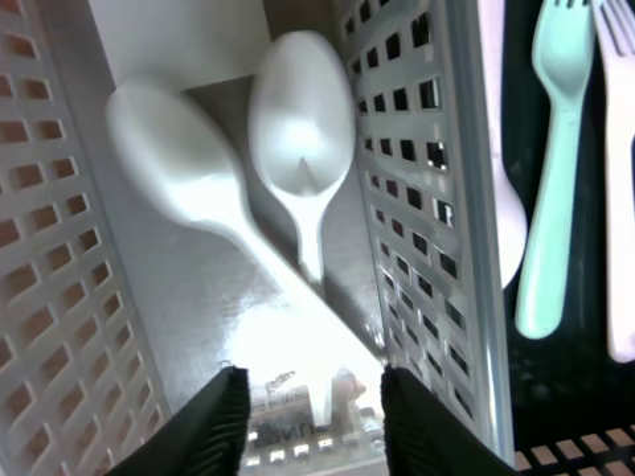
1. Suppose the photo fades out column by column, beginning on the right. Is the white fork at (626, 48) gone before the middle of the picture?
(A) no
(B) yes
B
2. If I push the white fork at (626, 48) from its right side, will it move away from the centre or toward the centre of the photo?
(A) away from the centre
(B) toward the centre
B
